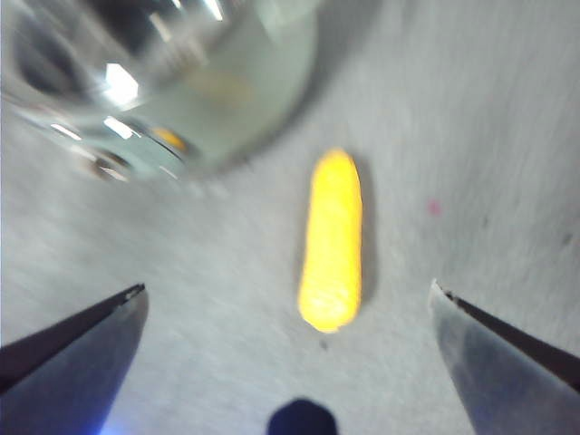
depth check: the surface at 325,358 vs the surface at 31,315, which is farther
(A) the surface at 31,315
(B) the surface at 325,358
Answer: (A)
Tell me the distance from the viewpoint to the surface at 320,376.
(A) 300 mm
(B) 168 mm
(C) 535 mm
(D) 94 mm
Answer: (A)
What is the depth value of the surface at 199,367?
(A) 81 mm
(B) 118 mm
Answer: (A)
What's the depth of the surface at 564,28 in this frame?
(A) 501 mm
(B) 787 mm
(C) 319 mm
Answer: (C)
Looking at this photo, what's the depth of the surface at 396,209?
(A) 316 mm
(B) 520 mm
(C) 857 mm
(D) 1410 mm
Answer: (A)
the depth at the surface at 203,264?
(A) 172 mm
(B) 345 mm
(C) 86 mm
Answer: (B)
